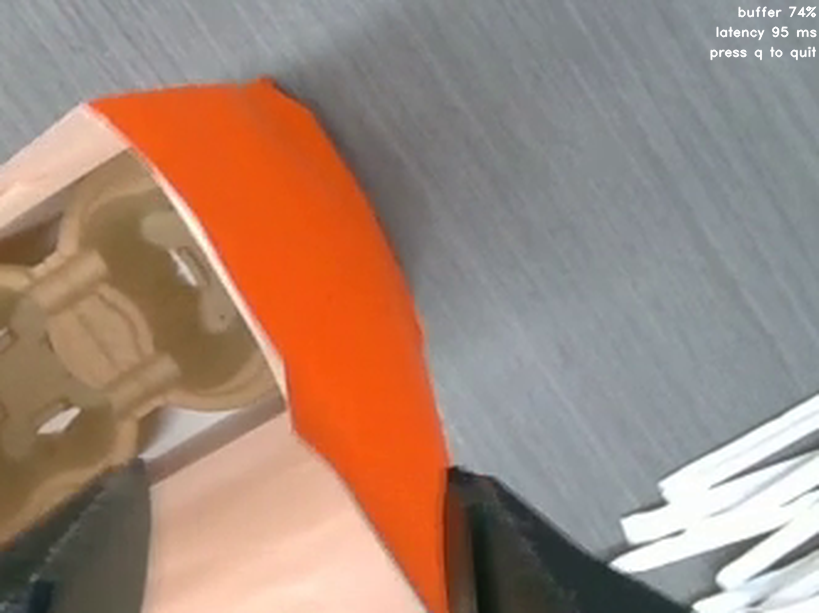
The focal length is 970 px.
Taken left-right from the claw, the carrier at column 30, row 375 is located 0.111 m to the left.
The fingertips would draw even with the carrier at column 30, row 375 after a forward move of 0.159 m.
